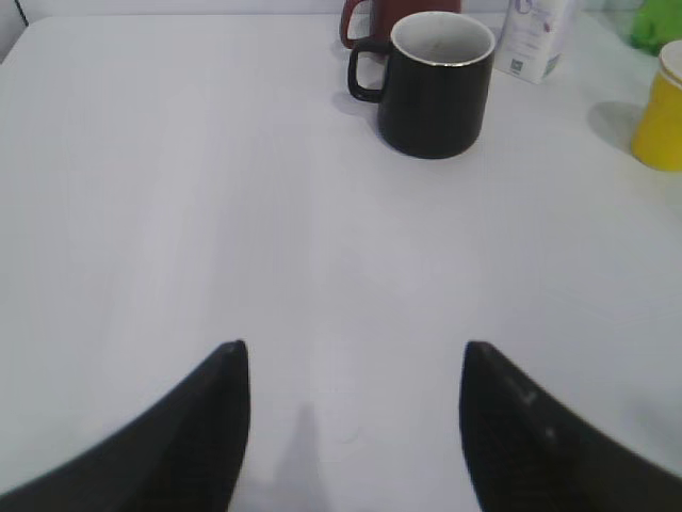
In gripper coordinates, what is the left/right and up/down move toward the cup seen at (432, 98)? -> right 64 mm, up 28 mm
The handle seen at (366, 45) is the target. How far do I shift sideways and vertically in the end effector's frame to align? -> right 15 mm, up 65 mm
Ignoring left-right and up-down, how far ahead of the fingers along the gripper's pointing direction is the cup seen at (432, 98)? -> roughly 309 mm
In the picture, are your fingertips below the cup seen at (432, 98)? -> yes
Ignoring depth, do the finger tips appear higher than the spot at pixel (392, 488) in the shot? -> yes
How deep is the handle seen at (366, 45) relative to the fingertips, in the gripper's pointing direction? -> roughly 351 mm
